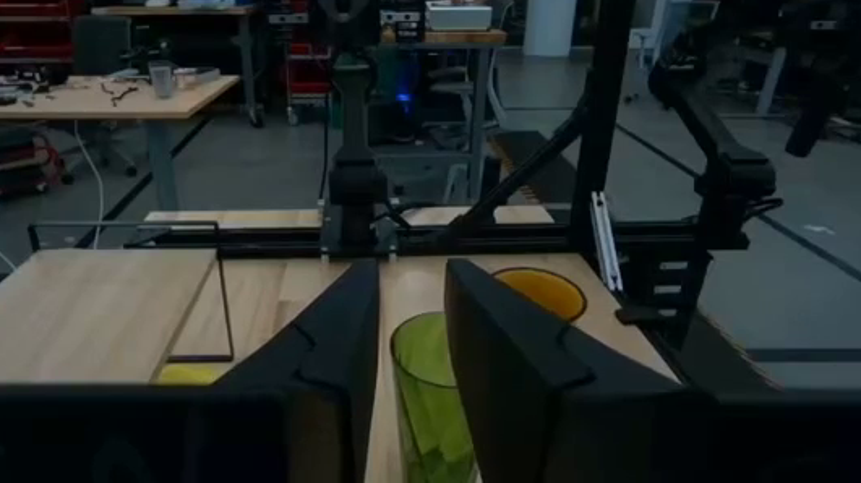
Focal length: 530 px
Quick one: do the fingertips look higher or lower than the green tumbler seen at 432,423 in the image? Higher.
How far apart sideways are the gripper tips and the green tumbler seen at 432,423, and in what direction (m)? 0.033 metres right.
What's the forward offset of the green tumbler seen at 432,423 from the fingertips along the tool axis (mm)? Approximately 216 millimetres.
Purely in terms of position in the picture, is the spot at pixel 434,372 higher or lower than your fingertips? Lower.
